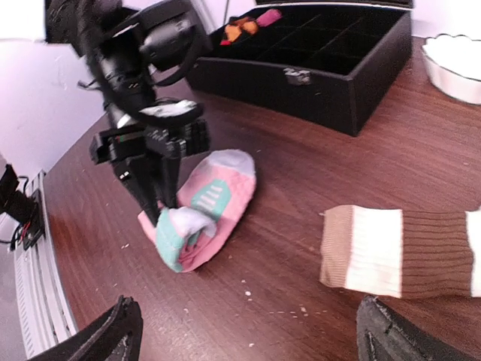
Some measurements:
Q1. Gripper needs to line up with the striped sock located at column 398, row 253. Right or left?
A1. right

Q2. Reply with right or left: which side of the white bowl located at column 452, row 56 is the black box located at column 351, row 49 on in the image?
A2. left

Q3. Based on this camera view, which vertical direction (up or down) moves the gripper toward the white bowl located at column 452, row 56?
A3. up

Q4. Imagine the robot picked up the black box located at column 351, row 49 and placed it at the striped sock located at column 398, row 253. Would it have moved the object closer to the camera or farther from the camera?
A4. closer

